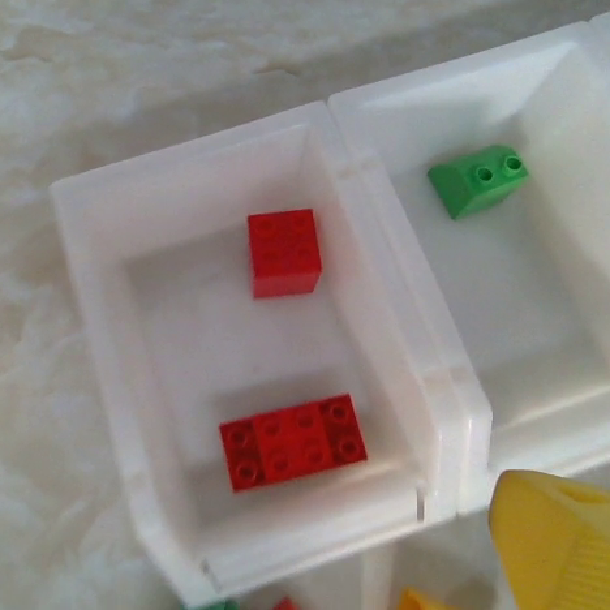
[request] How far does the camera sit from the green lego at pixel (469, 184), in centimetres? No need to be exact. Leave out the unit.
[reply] 26
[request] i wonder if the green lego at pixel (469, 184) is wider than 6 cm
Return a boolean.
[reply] false
